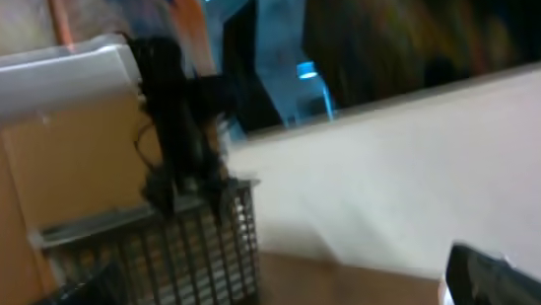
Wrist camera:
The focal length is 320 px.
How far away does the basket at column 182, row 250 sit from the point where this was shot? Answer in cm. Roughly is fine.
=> 59cm
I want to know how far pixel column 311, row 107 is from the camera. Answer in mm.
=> 1051mm
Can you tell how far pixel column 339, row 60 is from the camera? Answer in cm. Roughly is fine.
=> 95cm
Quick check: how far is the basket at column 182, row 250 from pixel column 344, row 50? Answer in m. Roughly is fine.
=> 0.70m
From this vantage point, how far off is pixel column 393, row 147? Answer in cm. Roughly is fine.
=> 68cm
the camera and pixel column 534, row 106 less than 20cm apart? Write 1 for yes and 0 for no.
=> 0
